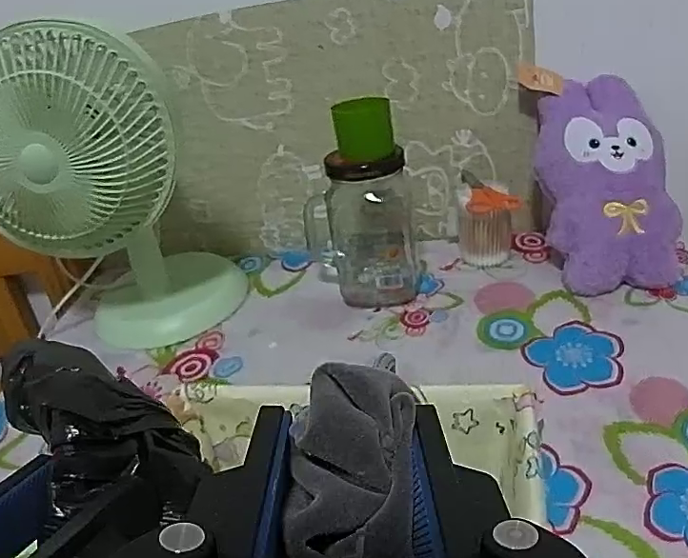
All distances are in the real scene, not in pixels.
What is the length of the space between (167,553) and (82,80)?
405 millimetres

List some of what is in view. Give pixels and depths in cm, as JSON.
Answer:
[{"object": "black bag", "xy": [84, 406], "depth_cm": 14.3}, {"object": "grey cloth", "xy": [346, 482], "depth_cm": 9.7}]

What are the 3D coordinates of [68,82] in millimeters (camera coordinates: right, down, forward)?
(-206, -147, 387)

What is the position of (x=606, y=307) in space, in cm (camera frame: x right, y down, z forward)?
(23.5, 2.5, 48.9)

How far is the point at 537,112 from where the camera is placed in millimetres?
586

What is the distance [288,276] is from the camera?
2.069 ft

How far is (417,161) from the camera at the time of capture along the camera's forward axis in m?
0.628

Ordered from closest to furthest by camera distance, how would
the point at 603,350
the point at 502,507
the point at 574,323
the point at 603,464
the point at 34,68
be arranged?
the point at 502,507 < the point at 603,464 < the point at 34,68 < the point at 603,350 < the point at 574,323

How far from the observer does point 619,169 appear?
491 millimetres

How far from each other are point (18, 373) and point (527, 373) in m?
0.368

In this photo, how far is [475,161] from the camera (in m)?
0.620

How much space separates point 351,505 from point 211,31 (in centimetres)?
58.5

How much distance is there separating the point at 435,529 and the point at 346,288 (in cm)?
46.9

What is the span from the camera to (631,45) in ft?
1.757

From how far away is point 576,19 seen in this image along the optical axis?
532 mm

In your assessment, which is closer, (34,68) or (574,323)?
(34,68)

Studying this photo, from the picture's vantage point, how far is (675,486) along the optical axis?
0.307 m

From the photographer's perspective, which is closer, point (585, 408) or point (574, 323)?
point (585, 408)
